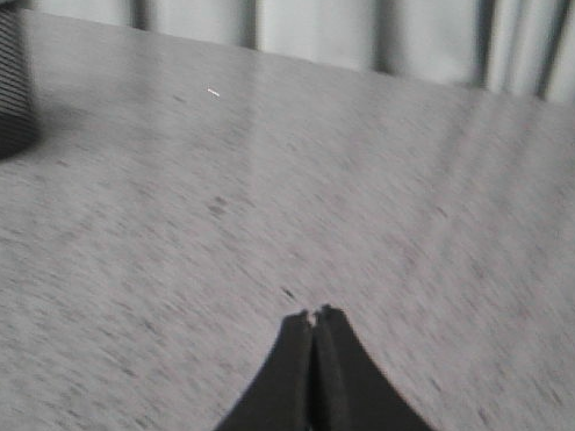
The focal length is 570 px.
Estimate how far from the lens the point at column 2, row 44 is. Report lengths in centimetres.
34.7 cm

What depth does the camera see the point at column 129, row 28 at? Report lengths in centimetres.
64.9 cm

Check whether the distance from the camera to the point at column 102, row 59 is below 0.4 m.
No

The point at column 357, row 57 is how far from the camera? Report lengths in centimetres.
58.5 cm

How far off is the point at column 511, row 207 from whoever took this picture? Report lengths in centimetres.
34.9 cm

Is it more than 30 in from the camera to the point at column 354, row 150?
No

